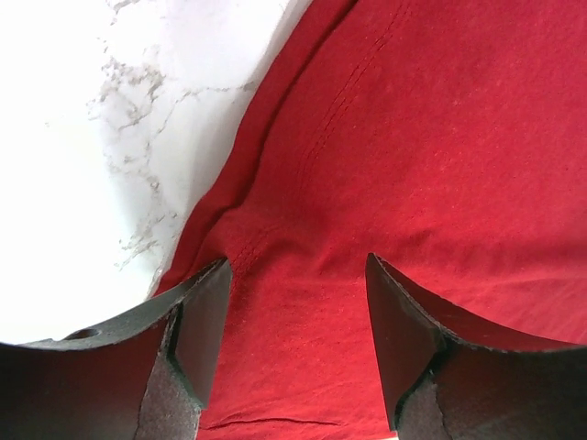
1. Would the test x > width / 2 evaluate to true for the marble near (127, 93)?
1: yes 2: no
2
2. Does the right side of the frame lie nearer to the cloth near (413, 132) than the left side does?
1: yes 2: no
1
